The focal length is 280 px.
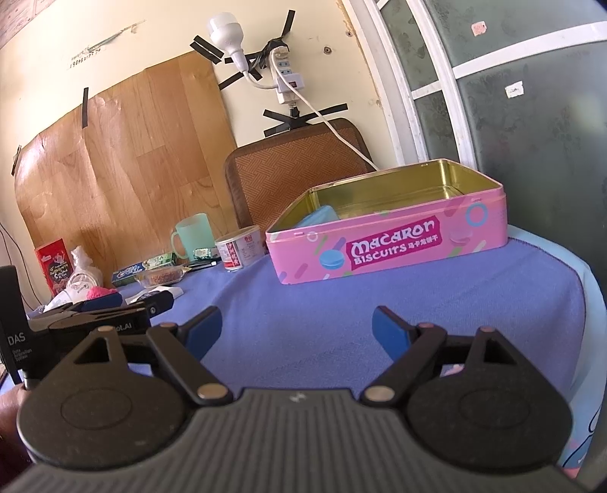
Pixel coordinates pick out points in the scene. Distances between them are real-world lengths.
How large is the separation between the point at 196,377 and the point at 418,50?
28.94 inches

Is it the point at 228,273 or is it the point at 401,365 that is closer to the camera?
the point at 401,365

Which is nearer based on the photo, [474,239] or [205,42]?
[474,239]

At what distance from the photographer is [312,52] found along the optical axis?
65.6 cm

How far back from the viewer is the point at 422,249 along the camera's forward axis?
0.30m

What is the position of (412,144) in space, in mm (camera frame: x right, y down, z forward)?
(325, -275, 706)

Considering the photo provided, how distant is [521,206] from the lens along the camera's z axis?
371mm

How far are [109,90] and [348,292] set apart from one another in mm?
817

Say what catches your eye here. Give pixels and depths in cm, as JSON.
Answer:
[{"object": "red box", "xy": [54, 267], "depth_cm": 55.2}, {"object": "tin", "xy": [390, 247], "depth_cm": 30.7}]

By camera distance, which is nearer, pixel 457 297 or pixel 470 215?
pixel 457 297

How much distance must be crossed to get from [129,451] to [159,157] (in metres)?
0.76

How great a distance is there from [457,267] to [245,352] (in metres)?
0.24

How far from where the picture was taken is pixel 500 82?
0.31 meters

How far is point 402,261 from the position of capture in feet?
1.02

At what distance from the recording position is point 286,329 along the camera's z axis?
0.885 feet

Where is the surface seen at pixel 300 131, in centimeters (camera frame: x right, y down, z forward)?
(1.3, -28.4, 68.4)

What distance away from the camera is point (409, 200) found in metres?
0.56

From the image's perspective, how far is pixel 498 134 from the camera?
0.37 m
